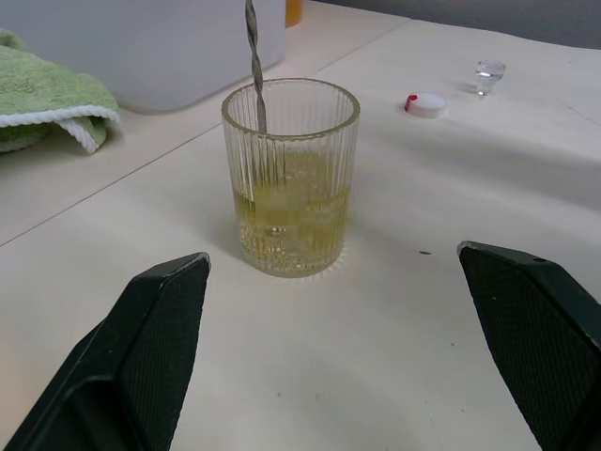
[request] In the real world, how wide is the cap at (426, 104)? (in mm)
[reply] 39 mm wide.
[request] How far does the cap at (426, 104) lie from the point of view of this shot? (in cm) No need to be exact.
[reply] 37 cm or so.
